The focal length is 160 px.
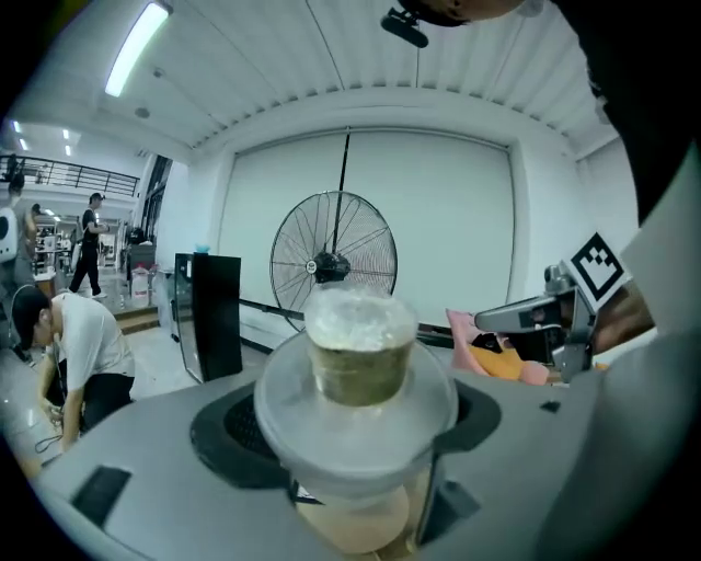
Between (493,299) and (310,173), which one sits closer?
(493,299)

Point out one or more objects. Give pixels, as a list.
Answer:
- small container [356, 363]

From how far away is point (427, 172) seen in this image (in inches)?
53.99

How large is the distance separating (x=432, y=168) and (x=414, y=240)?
786 mm

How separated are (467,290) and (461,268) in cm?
21.7

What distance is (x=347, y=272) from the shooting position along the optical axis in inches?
36.88

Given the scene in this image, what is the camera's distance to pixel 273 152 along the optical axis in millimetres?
1739

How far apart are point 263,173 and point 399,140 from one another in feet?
5.603

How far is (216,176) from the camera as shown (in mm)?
1741

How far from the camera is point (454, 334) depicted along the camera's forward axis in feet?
3.272

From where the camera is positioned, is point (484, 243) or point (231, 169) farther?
point (231, 169)

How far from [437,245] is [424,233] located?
16.8cm

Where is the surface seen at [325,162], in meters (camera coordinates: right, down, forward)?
(-0.265, -1.366, 1.603)

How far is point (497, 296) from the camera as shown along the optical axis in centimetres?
129.5

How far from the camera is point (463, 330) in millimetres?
1019

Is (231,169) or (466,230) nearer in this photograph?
(466,230)

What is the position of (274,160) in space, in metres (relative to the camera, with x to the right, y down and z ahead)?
(-0.973, -1.609, 1.744)

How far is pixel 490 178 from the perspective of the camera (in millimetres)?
1194
